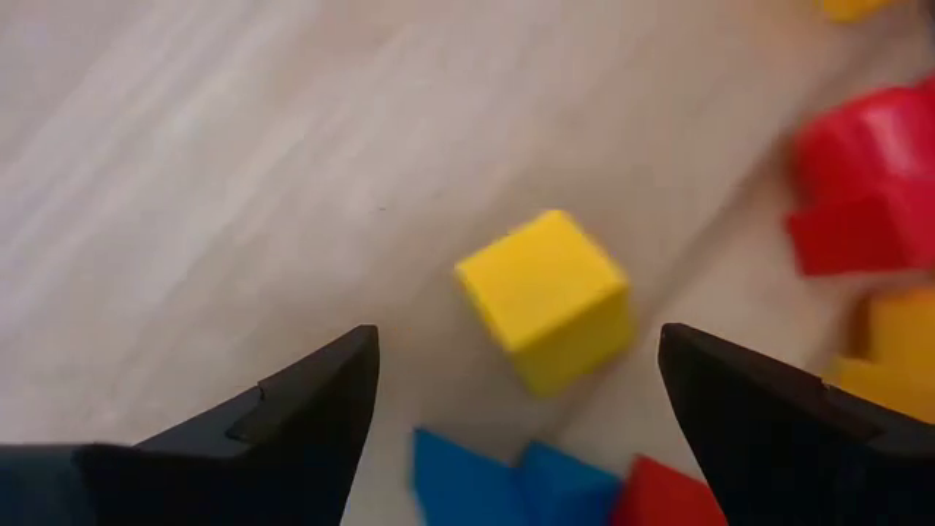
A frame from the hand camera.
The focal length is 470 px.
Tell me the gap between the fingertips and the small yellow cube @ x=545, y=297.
About 1.6 cm straight-line.
